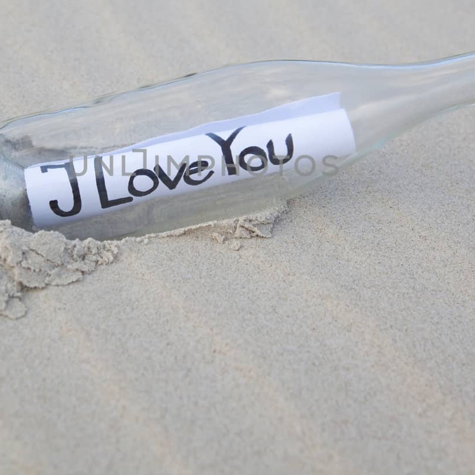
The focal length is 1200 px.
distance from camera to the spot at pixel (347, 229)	621 millimeters.
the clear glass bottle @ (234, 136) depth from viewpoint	594 millimeters.
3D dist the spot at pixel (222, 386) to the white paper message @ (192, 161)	117 millimeters.
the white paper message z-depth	590 millimeters.
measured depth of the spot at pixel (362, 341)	554 millimeters.
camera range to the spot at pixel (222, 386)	530 millimeters.
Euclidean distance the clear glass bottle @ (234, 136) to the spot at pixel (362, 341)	120 millimeters.
